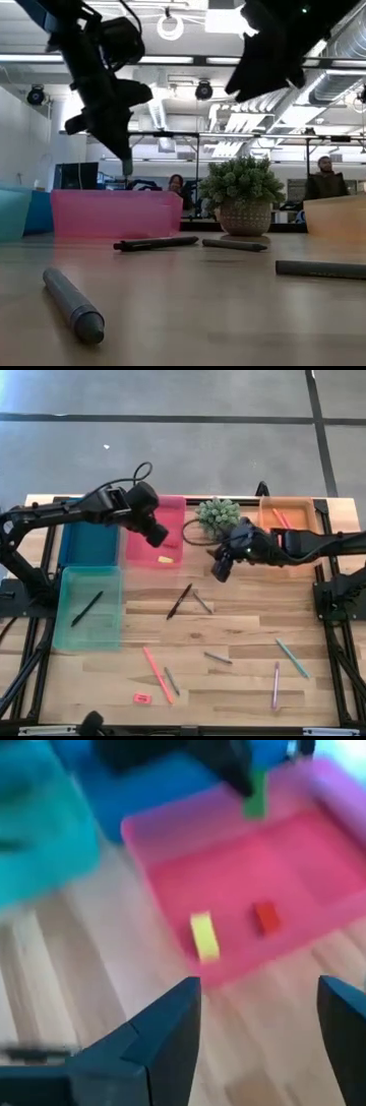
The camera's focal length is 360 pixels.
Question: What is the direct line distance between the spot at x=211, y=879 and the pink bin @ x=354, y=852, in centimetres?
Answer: 17.2 centimetres

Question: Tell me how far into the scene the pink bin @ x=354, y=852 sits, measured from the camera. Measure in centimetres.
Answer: 39.8 centimetres

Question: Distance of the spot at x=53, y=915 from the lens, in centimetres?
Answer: 39.4 centimetres

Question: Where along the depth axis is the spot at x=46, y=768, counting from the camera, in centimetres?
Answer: 49.5 centimetres

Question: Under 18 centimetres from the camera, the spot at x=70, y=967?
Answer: no

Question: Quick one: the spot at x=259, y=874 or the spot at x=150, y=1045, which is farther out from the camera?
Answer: the spot at x=259, y=874

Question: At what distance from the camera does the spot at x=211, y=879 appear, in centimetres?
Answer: 40.2 centimetres

